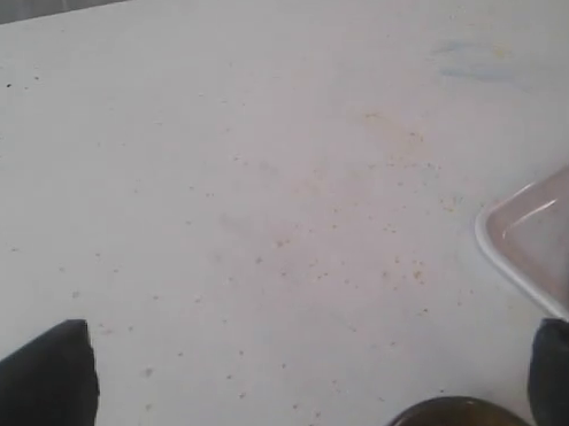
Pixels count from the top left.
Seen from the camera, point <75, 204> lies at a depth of 13.6 in.
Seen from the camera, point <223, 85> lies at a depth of 16.4 in.
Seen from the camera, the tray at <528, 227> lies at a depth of 13.3 in.
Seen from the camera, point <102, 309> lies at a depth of 11.9 in.
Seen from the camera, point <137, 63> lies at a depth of 17.2 in.
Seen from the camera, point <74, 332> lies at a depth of 4.4 in.
